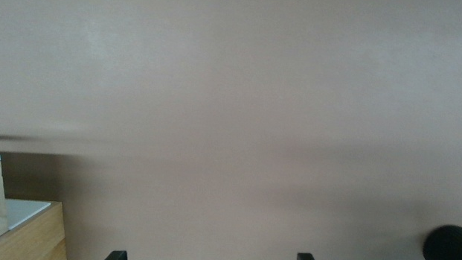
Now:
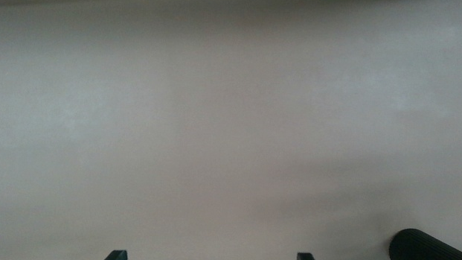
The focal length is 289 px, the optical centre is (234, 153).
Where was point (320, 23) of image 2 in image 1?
out of view
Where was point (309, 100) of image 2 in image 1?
[376, 59]
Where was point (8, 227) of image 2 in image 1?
[17, 144]
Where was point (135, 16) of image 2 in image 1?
out of view
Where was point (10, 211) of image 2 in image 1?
[21, 126]
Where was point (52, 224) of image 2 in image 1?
[63, 149]
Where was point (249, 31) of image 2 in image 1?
out of view
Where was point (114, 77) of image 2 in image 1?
out of view
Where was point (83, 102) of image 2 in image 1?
[112, 15]
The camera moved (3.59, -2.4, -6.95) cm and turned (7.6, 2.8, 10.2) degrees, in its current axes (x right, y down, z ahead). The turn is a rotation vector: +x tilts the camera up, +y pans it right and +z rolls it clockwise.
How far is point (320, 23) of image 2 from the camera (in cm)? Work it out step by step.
Match in image 1: out of view, so can't triangulate
Estimated depth: about 55.9 cm
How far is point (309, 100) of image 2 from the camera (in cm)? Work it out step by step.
Match in image 1: (376, 59)
Lens distortion: small
Corrected for the turn = (376, 59) rotated by (-7.6, -2.8, -10.2) degrees = (340, 80)
Disparity in x = 340 - 309 = 31 px
Pixels from centre = 340 - 234 = 106 px
Depth = (focal length * move right - pixels from centre * move ahead) / disparity = (289 * 3.59 - 106 * (-6.95)) / 31 = (1037.51 - (-736.7)) / 31 = 1774.21 / 31 = 57.2 cm
